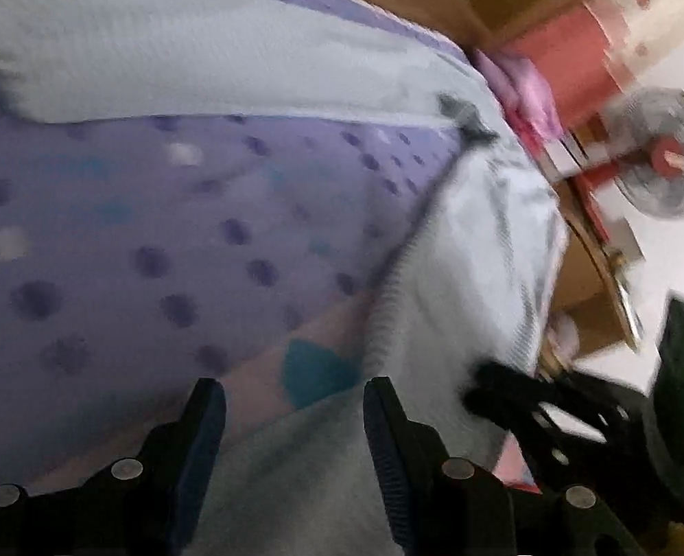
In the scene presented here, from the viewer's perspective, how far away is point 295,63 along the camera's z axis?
0.229 meters

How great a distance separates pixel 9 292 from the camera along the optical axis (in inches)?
3.49

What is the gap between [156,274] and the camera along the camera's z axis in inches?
4.97

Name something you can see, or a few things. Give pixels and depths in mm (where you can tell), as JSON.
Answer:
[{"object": "purple dotted bedsheet", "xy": [37, 230], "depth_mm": 100}, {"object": "pedestal fan", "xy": [665, 162]}]

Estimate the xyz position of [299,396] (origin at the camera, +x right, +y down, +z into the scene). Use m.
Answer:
(-0.015, 0.042, 0.147)

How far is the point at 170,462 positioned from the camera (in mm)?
77

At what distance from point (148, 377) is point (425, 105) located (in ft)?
1.155

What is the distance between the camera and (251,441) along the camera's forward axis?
0.411 ft

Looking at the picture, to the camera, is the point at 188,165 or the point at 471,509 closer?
the point at 471,509

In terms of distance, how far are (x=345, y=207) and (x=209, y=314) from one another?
0.341 feet

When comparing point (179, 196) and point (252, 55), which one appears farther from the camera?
point (252, 55)

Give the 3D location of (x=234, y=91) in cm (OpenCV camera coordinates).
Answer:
(-5.0, -9.0, 18.4)

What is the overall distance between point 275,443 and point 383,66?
31.2cm

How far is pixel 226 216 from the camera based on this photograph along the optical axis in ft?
0.513

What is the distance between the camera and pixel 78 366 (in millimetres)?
97

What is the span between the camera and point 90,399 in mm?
96

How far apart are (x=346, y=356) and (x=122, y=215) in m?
0.102

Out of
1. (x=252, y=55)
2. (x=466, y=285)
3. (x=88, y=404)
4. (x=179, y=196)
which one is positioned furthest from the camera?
(x=466, y=285)
